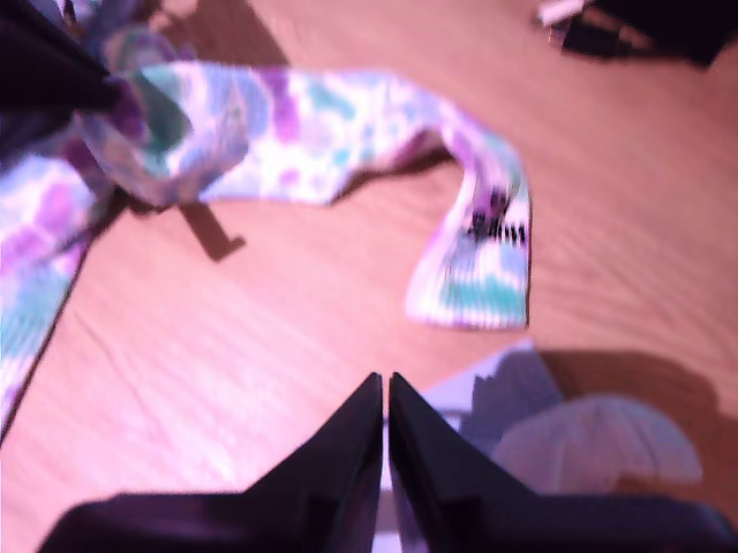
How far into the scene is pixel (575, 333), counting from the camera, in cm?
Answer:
26.4
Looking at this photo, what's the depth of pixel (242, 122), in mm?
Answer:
272
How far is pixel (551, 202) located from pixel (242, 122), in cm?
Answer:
17.0
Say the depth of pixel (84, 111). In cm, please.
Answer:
22.7
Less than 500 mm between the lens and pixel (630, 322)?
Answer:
Yes
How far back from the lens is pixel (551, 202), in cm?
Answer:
28.4
